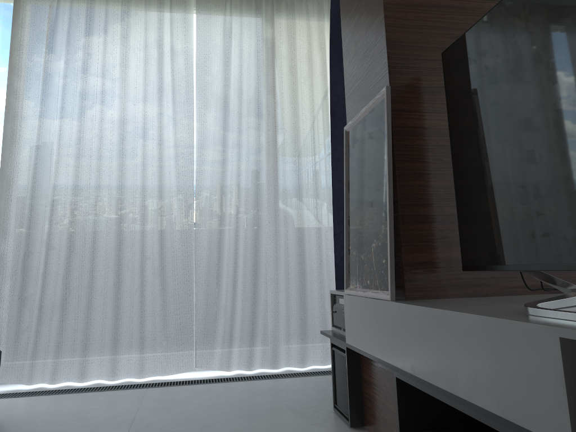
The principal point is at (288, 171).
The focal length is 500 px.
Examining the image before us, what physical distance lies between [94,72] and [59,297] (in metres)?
1.42

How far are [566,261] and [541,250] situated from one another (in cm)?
8

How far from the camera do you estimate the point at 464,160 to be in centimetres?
149

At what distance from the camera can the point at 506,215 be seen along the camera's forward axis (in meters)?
1.29

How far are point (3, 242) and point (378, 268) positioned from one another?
233 cm

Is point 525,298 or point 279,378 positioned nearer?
point 525,298

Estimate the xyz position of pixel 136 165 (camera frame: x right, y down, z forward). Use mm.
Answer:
(-965, -38, 3174)

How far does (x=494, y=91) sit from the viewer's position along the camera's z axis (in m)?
1.34

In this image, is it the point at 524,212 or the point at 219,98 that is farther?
the point at 219,98

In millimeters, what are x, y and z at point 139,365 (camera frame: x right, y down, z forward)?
(-865, 1134, 2900)

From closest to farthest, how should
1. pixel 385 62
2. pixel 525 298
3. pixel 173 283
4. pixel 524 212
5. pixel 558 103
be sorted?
1. pixel 558 103
2. pixel 524 212
3. pixel 525 298
4. pixel 385 62
5. pixel 173 283

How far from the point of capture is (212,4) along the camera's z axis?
3446 millimetres

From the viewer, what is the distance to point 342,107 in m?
3.45

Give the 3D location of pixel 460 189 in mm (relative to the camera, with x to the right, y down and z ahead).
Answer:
(526, 54, 1515)

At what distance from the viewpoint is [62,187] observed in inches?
120

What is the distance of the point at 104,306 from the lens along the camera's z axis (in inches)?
117

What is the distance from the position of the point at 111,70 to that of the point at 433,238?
2.49 m

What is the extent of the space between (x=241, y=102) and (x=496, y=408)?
2.63 metres

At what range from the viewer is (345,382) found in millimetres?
2001

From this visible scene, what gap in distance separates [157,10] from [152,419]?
2476 millimetres

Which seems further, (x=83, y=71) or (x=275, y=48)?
(x=275, y=48)

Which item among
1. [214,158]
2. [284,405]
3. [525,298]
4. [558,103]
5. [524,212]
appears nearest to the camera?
[558,103]

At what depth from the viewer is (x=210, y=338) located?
118 inches
